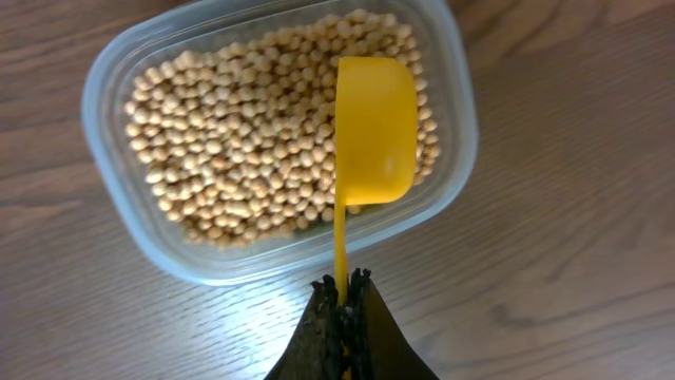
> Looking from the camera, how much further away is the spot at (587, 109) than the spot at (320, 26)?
3.7 inches
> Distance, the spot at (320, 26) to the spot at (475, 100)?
5.1 inches
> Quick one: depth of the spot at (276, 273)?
6.4 inches
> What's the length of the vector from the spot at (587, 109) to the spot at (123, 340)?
14.4 inches
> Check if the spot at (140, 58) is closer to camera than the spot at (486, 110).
yes
